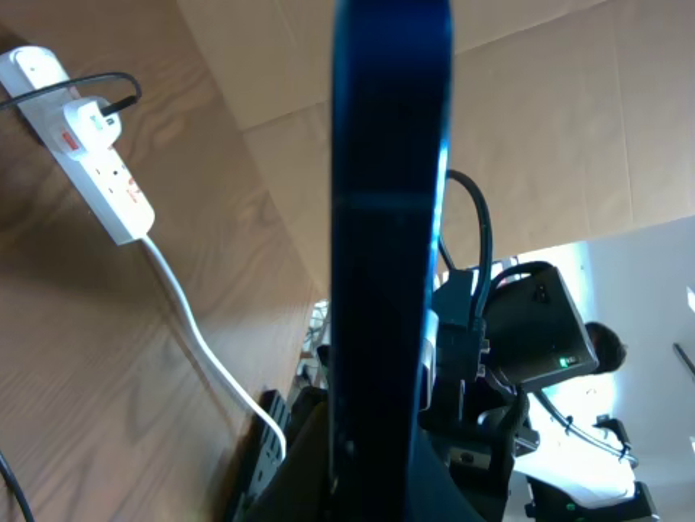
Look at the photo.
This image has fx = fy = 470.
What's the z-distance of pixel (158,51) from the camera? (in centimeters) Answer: 71.2 cm
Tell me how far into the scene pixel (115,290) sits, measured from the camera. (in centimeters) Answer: 51.2 cm
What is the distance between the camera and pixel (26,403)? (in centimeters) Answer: 39.1 cm
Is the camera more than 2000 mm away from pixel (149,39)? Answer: no
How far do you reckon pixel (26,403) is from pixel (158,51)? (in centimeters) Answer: 53.7 cm
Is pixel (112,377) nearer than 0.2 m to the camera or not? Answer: no
